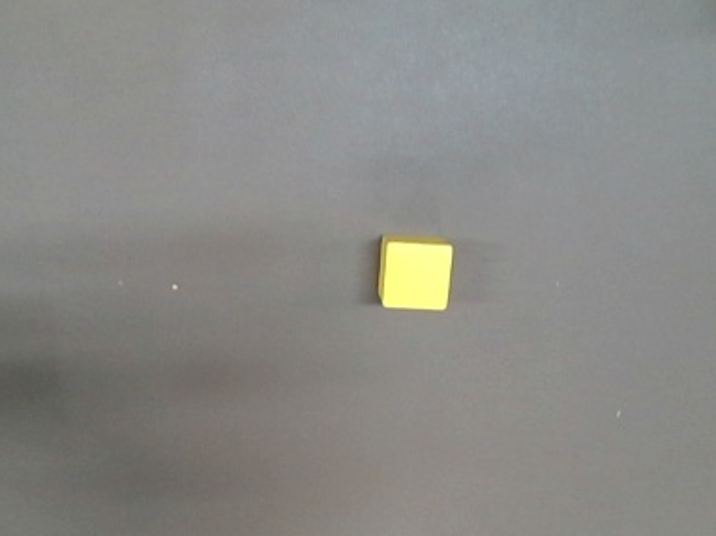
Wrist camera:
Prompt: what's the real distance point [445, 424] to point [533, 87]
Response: 28.2 cm

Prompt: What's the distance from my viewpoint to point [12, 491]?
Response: 62.0 cm

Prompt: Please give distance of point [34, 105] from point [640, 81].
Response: 46.6 cm

